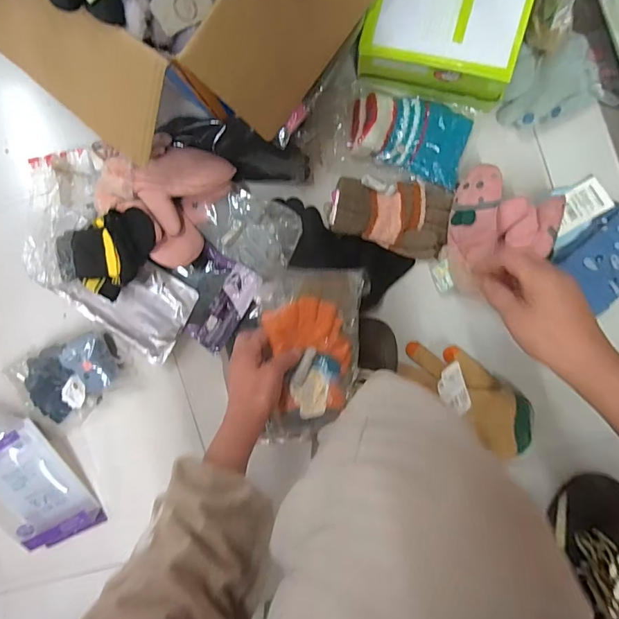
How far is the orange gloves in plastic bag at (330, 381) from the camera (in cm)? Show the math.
Opposite edges: (308, 269), (308, 436)
True size ≈ 20.3 cm
Apparent size = 436 − 269 = 167 px
Focal length ≈ 420 px
Depth = focal length × true size ÷ apparent size = 420 × 20.3 ÷ 167 = 51.1 cm
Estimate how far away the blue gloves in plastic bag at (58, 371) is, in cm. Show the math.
Opposite edges: (26, 398), (118, 351)
True size ≈ 15.9 cm
Apparent size = √((118 − 26)² + (398 − 351)²) = 103 px
Depth = focal length × true size ÷ apparent size = 420 × 15.9 ÷ 103 = 64.8 cm
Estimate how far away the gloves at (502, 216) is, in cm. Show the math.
Opposite edges: (449, 215), (563, 215)
True size ≈ 14.6 cm
Apparent size = 563 − 449 = 114 px
Depth = focal length × true size ÷ apparent size = 420 × 14.6 ÷ 114 = 53.8 cm
